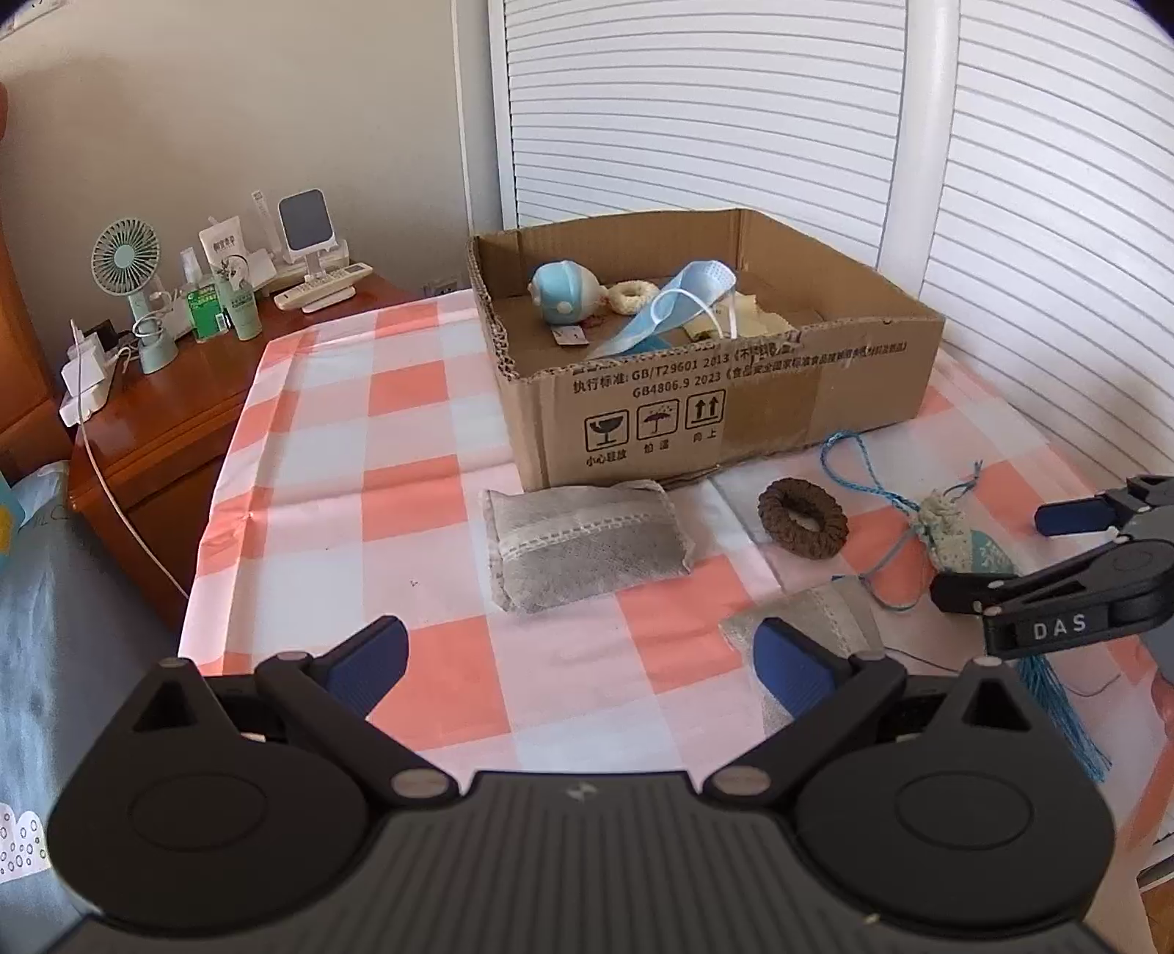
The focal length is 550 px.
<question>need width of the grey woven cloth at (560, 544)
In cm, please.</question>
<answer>approx. 5 cm</answer>
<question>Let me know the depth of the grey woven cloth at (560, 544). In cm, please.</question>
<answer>approx. 23 cm</answer>
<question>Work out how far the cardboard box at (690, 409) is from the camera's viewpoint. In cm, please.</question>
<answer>approx. 25 cm</answer>
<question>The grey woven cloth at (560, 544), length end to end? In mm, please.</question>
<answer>approx. 89 mm</answer>
